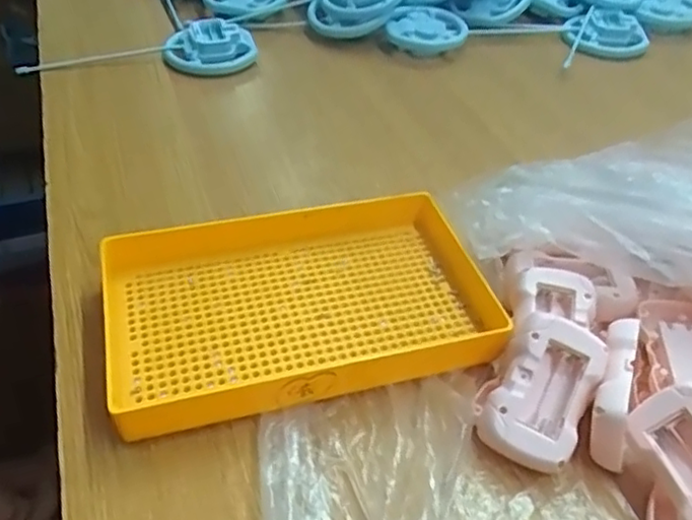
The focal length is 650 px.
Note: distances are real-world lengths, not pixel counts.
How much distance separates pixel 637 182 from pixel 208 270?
29.4 cm

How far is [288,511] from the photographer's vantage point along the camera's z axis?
13.01 inches

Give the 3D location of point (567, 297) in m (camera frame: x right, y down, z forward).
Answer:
(0.147, 0.025, 0.432)

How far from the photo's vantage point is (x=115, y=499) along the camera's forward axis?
35.2 cm

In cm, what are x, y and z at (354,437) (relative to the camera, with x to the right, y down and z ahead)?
(0.5, 10.6, 39.0)

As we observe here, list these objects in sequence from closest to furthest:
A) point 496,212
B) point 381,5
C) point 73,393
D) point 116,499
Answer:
1. point 116,499
2. point 73,393
3. point 496,212
4. point 381,5

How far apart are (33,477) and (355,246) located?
638 millimetres

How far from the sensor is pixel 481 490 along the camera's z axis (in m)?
0.368

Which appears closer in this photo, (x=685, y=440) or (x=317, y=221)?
(x=685, y=440)

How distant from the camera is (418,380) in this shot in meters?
0.414

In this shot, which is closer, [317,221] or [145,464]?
[145,464]

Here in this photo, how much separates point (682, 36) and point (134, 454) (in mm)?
881

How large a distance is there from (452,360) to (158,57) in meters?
0.517

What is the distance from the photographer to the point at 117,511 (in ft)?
1.140

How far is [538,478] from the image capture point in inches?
14.78

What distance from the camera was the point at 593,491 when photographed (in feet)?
1.215

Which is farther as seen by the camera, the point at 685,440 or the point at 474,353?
the point at 474,353

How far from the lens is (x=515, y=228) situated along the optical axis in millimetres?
448

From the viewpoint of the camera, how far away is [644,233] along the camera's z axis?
0.418 m

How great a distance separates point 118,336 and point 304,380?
133 millimetres

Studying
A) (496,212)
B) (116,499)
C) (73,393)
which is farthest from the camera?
(496,212)

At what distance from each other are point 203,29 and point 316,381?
52.6 centimetres

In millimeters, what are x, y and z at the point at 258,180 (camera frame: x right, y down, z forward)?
(-90, -82, 670)
